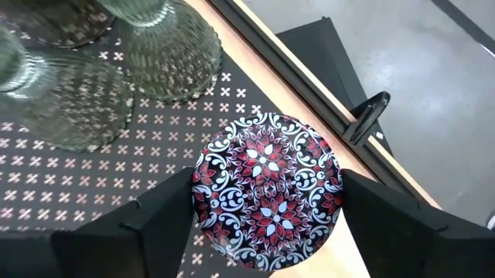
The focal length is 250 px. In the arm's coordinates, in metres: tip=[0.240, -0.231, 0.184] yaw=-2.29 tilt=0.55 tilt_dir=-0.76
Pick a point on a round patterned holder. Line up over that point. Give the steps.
Round patterned holder: pixel (267, 181)
Spot straight below the gripper: (270, 180)
Gap right in the picture ≈ -0.003 m
Gap up in the picture ≈ 0.000 m
Picture right, in the arm's axes = (cos(yaw), sin(yaw)) = (cos(-2.29), sin(-2.29)) = (-0.659, -0.752)
Picture up, in the arm's axes = (-sin(yaw), cos(yaw)) = (0.752, -0.659)
Move = gap right × picture right + gap up × picture up = -0.003 × (-0.659, -0.752) + 0.000 × (0.752, -0.659) = (0.002, 0.002) m
Target = tip + move = (0.240, -0.231) + (0.002, 0.002) = (0.242, -0.229) m
Length of the move = √(0.002² + 0.002²) = 0.003 m
Lined up before moving (within 0.02 m)? 0.003 < 0.02, so yes
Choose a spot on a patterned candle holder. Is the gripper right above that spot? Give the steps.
Patterned candle holder: pixel (172, 47)
Spot straight below the gripper: (270, 180)
Gap right in the picture ≈ -0.051 m
Gap up in the picture ≈ 0.071 m
Picture right, in the arm's axes = (cos(yaw), sin(yaw)) = (cos(-2.29), sin(-2.29)) = (-0.659, -0.752)
Picture up, in the arm's axes = (-sin(yaw), cos(yaw)) = (0.752, -0.659)
Move = gap right × picture right + gap up × picture up = -0.051 × (-0.659, -0.752) + 0.071 × (0.752, -0.659) = (0.087, -0.008) m
Target = tip + move = (0.240, -0.231) + (0.087, -0.008) = (0.327, -0.239) m
Length of the move = √(0.087² + (-0.008)²) = 0.087 m
Lined up (within 0.02 m)? 0.087 ≥ 0.02, so no
